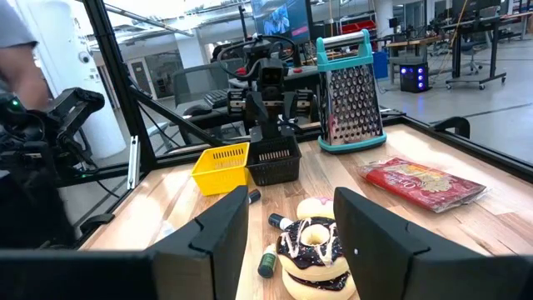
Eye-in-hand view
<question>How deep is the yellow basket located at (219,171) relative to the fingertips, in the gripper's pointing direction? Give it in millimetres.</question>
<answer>379 millimetres</answer>
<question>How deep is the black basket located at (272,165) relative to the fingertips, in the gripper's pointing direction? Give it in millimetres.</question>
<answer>389 millimetres</answer>
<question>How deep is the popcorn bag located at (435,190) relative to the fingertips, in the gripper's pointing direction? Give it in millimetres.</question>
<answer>255 millimetres</answer>
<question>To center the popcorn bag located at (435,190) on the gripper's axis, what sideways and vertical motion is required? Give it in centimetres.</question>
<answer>right 24 centimetres / down 14 centimetres</answer>
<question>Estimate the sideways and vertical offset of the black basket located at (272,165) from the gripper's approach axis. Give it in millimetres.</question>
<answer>left 1 millimetre / down 156 millimetres</answer>
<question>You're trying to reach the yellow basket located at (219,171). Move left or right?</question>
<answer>left</answer>
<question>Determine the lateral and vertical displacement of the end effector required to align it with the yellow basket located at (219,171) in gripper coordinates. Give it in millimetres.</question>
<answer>left 103 millimetres / down 163 millimetres</answer>
